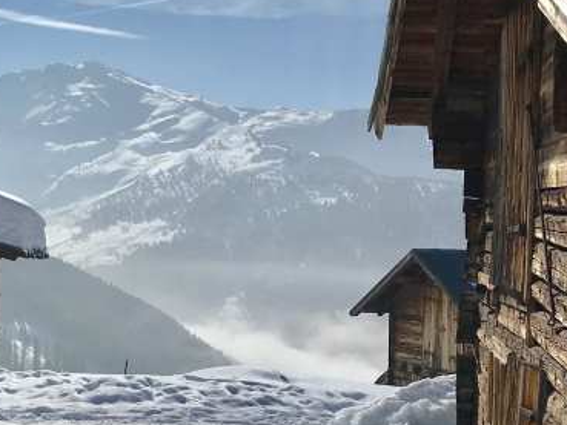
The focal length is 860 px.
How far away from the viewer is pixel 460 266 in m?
18.0

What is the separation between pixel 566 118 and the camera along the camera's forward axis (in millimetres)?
3946

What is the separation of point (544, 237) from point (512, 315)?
4.05ft

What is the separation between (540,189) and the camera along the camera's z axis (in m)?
5.94

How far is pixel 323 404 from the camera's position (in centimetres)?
1275

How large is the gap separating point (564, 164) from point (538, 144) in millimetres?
784

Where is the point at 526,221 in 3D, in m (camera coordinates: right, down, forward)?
(1.72, 0.07, 6.37)

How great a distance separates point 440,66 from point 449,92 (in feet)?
1.47

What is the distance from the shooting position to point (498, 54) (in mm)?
8063

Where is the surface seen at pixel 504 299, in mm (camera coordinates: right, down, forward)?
(1782, 722, 7191)

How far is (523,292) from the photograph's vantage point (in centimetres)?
641

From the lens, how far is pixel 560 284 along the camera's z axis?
5.35 m

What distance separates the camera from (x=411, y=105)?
9.42 metres

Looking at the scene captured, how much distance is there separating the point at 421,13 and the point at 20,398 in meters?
7.30

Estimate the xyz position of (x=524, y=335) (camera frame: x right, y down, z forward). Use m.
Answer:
(1.71, 0.89, 6.32)

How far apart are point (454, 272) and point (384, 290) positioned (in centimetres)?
256

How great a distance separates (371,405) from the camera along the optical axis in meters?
11.1

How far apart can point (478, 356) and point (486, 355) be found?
112 centimetres
